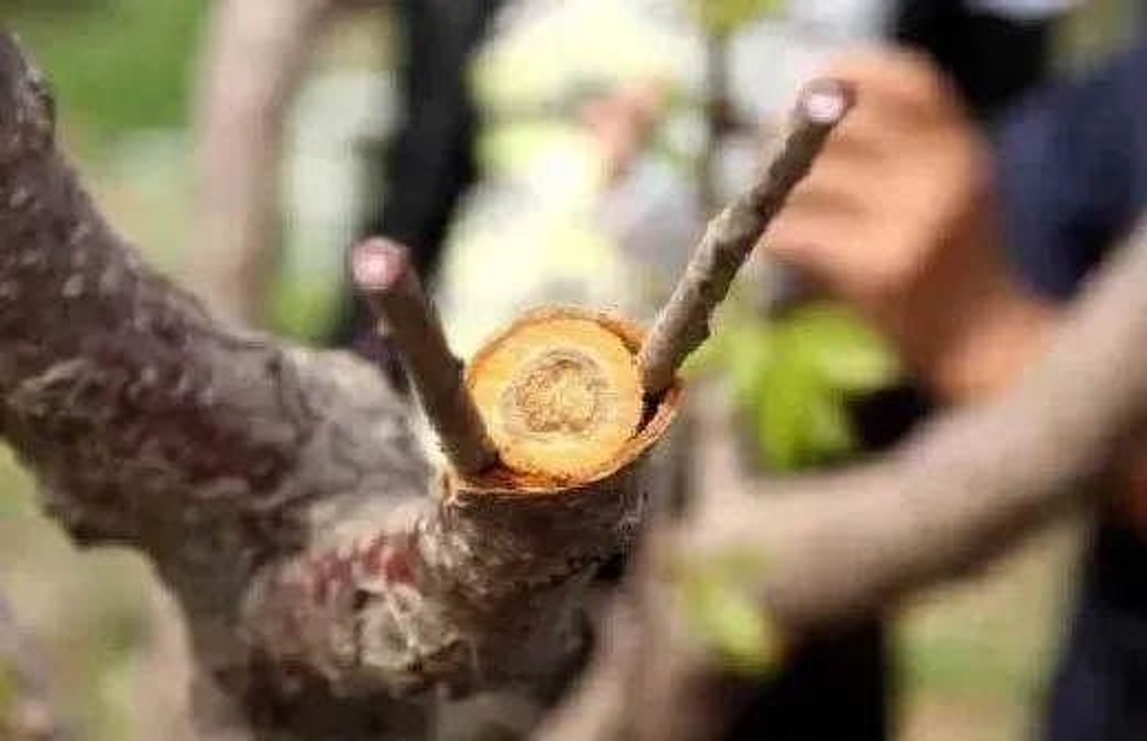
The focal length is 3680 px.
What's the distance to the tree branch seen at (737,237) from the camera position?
0.816 m
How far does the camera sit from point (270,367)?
0.996 m
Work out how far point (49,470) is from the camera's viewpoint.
0.987 m
